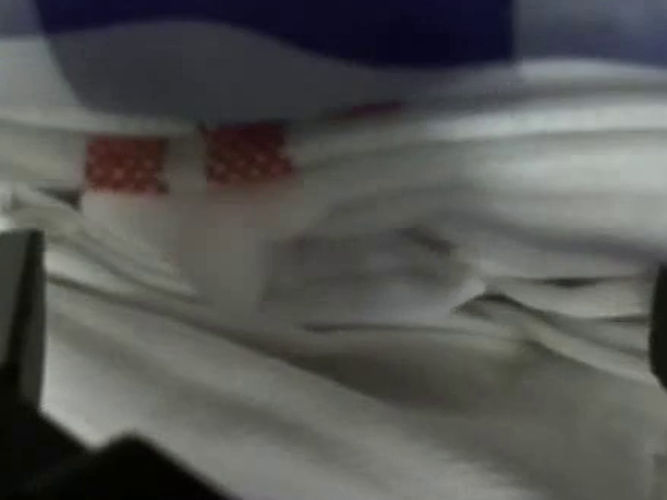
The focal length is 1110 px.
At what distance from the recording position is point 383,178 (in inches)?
4.80

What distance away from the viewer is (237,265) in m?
0.134

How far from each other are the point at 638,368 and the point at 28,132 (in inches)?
3.36

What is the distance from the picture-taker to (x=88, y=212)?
133 millimetres

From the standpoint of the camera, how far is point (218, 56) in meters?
0.101

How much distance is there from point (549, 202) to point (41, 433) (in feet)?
0.191

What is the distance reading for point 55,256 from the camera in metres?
0.147

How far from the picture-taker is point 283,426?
150 mm

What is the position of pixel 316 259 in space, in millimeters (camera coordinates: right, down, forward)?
(-2, 1, 140)

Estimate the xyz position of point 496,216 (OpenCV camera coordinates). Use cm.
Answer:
(1.7, -0.4, 12.8)

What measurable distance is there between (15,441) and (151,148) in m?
0.036

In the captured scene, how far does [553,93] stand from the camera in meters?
0.111

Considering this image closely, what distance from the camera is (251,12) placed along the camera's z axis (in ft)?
0.312

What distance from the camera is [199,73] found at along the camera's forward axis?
4.09 inches

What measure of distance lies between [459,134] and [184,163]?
3.0 cm

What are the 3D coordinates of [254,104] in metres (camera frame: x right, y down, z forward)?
(-0.008, -0.014, 0.109)
